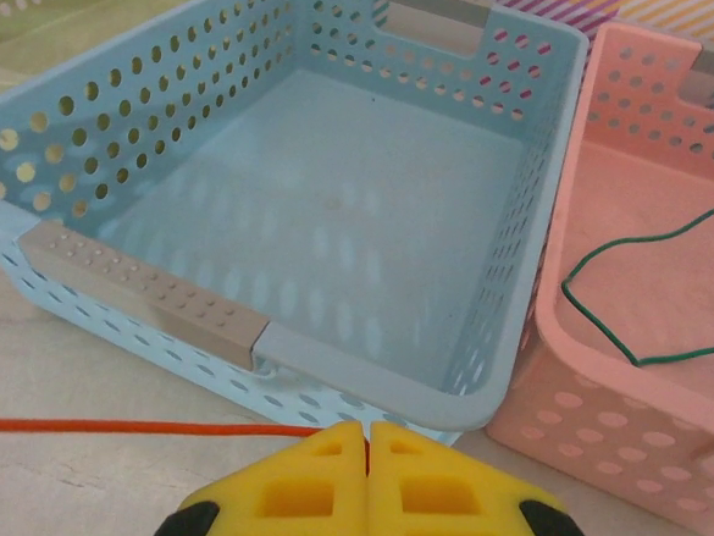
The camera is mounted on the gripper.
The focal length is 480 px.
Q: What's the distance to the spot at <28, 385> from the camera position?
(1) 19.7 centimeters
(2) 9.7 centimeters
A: (1) 19.7 centimeters
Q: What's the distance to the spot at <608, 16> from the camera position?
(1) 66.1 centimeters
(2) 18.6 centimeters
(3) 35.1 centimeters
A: (3) 35.1 centimeters
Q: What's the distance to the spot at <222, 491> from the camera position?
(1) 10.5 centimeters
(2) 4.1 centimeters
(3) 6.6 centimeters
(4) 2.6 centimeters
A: (3) 6.6 centimeters
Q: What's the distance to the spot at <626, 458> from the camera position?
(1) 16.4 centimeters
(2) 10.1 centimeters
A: (1) 16.4 centimeters
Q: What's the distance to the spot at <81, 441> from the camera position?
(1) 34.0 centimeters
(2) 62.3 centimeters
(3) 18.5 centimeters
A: (3) 18.5 centimeters
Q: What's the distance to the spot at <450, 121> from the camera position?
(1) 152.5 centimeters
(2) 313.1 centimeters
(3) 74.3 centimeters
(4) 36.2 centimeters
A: (4) 36.2 centimeters
